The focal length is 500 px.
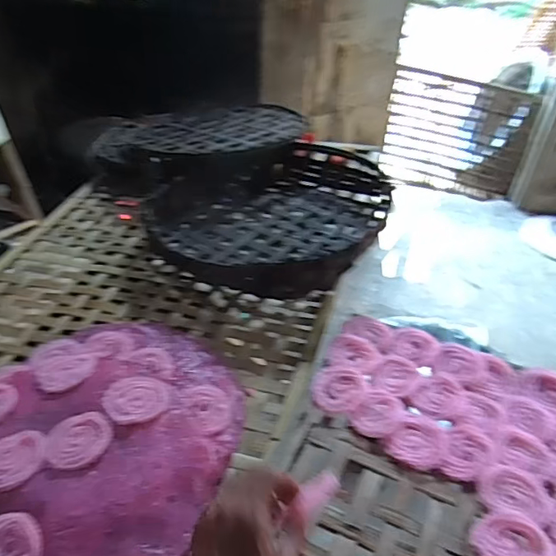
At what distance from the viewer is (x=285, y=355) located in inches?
27.84

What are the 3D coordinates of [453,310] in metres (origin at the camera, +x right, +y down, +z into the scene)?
(0.659, 0.129, 1.923)

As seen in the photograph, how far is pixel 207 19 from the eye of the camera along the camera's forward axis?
2.331m

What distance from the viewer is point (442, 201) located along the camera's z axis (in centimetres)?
256.2

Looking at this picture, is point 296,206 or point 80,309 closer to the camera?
point 80,309

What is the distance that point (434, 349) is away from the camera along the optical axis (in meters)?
0.724

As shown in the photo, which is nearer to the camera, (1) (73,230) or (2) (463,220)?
(1) (73,230)

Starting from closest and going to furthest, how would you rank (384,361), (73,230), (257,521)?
1. (257,521)
2. (384,361)
3. (73,230)

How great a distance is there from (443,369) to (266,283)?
0.999 ft

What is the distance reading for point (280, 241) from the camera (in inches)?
35.97

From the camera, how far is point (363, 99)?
225.4 cm

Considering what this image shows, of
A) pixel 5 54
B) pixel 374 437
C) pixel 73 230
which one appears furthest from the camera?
pixel 5 54

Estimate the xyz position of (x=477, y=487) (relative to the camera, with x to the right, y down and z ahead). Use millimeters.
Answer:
(227, 240, 563)

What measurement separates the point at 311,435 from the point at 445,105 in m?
2.222

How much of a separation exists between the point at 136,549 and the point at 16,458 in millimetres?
181

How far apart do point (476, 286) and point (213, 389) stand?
168.4 cm

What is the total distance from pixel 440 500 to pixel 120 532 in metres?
0.355

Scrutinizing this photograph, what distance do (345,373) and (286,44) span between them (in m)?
1.556

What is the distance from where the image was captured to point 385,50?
2.174 m

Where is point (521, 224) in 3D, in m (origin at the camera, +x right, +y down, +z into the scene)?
(1.137, -0.243, 2.461)

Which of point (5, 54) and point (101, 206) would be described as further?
point (5, 54)

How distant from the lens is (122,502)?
50.9 centimetres

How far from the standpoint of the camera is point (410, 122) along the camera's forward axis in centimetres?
252.9
